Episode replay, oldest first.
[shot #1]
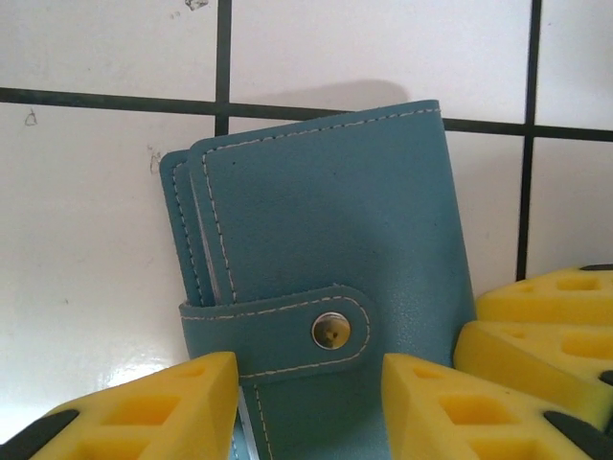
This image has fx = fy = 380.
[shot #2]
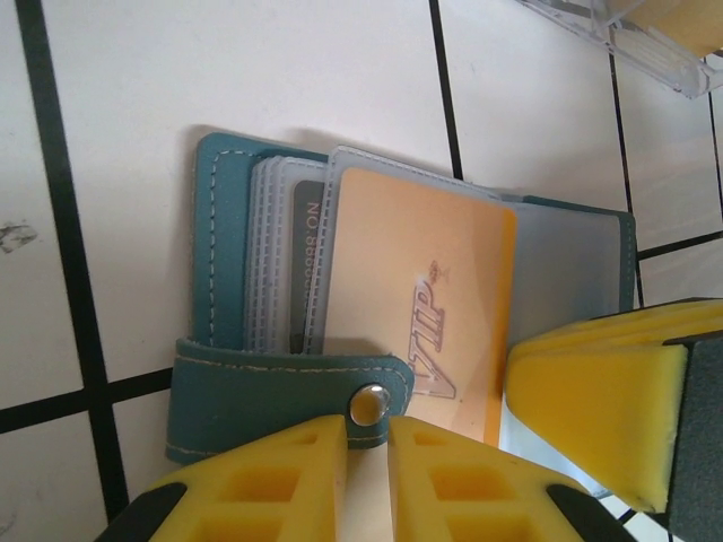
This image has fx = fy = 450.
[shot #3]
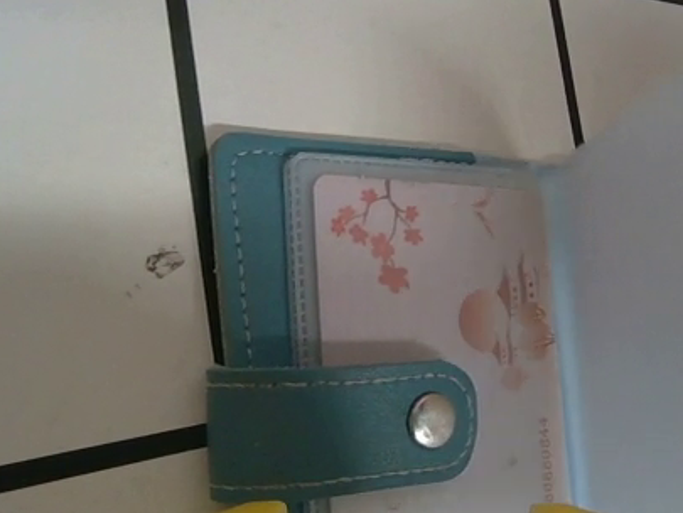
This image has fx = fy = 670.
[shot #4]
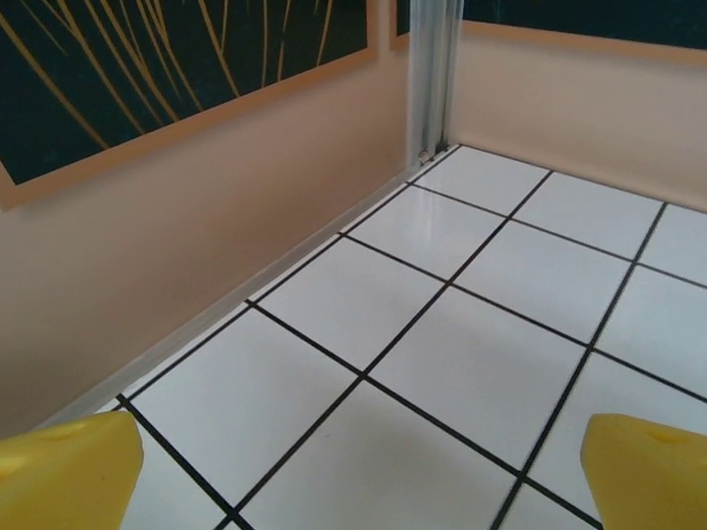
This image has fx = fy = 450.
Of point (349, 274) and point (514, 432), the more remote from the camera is point (349, 274).
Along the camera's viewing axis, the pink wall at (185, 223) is 13 inches out.
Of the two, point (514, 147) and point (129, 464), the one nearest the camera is point (129, 464).
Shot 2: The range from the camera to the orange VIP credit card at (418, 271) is 4 inches.
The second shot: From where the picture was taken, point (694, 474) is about 3 inches away.
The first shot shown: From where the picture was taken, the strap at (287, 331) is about 4 inches away.
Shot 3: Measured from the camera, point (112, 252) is 4 inches away.
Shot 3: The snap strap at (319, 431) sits 4 inches from the camera.
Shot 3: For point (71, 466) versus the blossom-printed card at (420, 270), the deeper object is the blossom-printed card at (420, 270).
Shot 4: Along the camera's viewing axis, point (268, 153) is 14 inches out.
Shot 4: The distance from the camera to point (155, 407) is 10 inches.
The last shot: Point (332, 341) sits 11 inches from the camera.
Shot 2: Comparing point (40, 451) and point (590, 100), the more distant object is point (590, 100).
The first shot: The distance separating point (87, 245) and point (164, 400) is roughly 2 inches.
